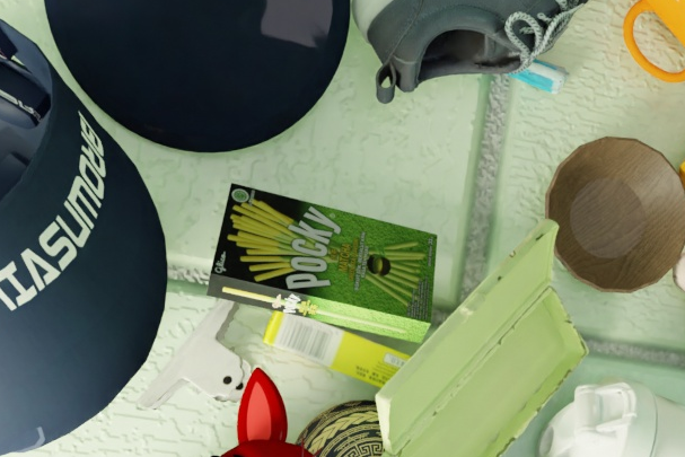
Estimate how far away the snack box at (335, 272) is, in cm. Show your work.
Edge pixels: (218, 239), (433, 291)
Real size ≈ 15.3 cm
Size in pixels = √((433 − 218)² + (291 − 239)²) = 221 px
Focal length ≈ 1040 px
Distance = focal length × real size / size in pixels = 1040 × 15.3 / 221 = 72.0 cm
